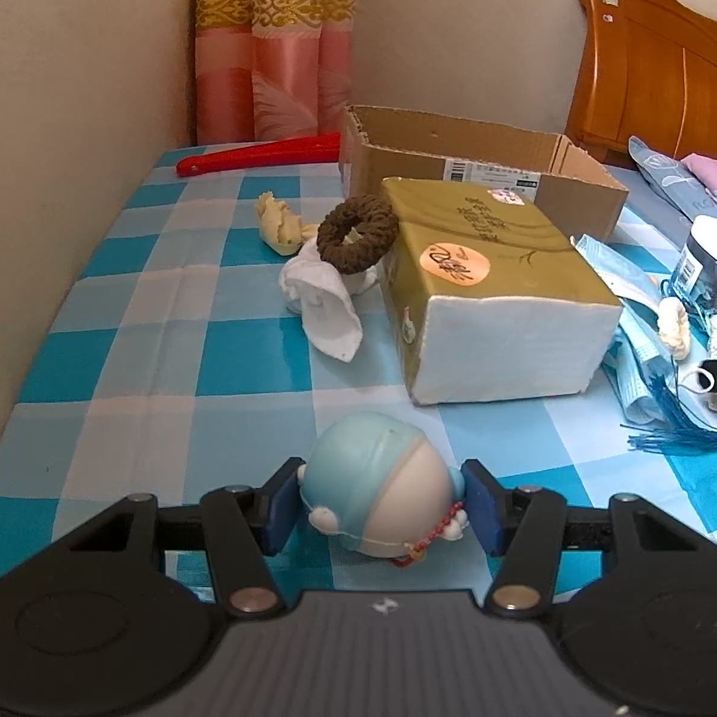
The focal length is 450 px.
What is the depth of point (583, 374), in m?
0.208
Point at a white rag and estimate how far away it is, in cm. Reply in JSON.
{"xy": [315, 288], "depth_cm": 20.3}
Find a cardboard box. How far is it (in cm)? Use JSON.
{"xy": [495, 307], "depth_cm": 17.2}
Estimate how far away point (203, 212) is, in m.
0.334
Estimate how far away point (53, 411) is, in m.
0.176
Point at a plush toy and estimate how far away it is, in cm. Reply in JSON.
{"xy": [378, 488], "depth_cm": 11.5}
